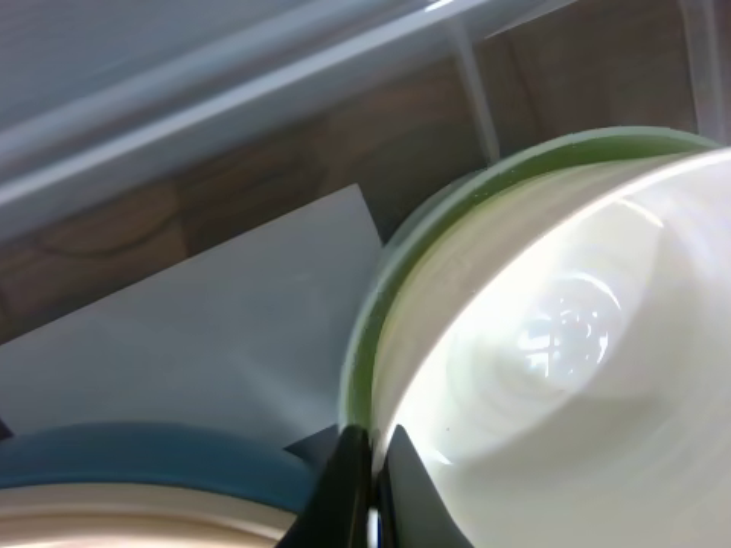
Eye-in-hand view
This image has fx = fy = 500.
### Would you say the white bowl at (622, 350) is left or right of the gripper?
right

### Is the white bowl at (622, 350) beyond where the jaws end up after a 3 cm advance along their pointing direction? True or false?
true

